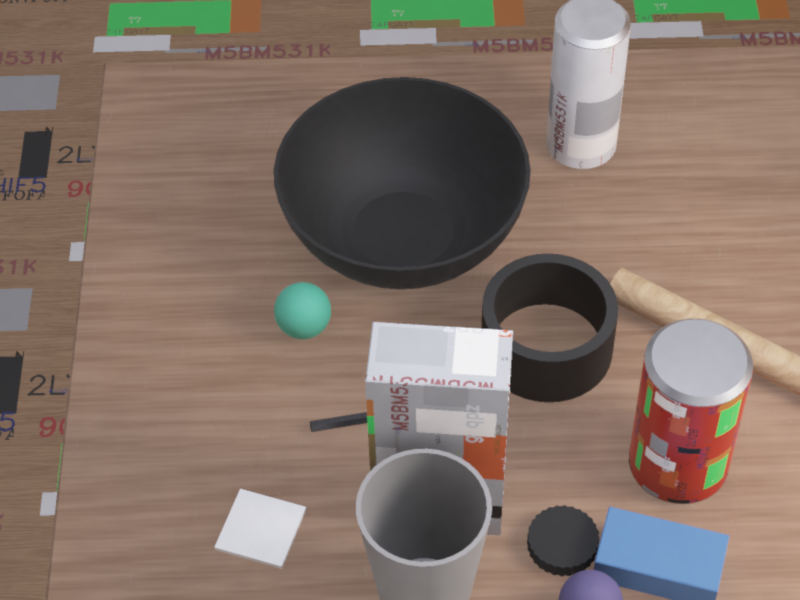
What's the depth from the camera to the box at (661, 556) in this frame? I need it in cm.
113.1 centimetres.

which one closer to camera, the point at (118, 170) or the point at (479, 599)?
The point at (479, 599).

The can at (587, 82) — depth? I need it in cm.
128.1 centimetres.

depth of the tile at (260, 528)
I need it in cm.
117.1 centimetres.

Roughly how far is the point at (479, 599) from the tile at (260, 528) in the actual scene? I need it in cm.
14.9 centimetres.

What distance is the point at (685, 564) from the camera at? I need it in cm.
112.7 centimetres.

